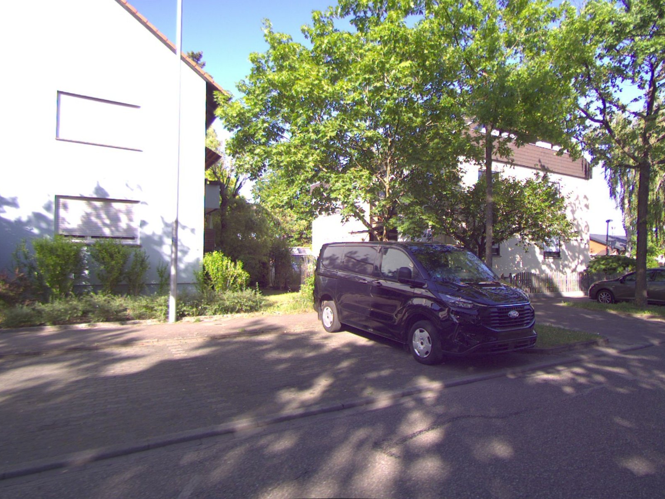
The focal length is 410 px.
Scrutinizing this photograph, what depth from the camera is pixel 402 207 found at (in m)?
11.5

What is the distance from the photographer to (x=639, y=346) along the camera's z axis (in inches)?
309

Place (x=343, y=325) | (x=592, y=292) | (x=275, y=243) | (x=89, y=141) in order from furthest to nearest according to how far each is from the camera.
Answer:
(x=275, y=243) > (x=592, y=292) > (x=89, y=141) > (x=343, y=325)

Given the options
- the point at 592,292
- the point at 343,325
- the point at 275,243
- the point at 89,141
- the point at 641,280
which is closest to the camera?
the point at 343,325

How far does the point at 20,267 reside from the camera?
1066cm

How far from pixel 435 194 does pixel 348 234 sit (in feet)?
35.4

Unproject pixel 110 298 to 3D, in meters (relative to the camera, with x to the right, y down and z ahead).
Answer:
(-5.14, 1.10, 9.54)

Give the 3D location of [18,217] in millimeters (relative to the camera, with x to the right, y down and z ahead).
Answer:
(-8206, -811, 10835)

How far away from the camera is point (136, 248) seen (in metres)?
12.0

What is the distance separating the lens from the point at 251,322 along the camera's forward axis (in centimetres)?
943

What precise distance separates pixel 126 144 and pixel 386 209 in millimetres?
8166

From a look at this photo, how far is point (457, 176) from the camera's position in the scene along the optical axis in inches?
624

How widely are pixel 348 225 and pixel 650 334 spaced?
60.7ft

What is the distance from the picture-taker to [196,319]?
32.0ft

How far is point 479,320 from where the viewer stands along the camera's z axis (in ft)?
19.8

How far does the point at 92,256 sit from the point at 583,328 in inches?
479

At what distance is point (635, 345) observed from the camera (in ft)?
25.9

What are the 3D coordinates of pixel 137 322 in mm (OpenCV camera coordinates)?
(-4363, 1575, 9232)

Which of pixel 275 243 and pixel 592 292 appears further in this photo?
pixel 275 243

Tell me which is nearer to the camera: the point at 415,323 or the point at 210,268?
the point at 415,323

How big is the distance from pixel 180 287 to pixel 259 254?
29.8 ft

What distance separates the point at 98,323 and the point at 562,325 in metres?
10.4

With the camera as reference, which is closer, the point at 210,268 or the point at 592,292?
the point at 210,268
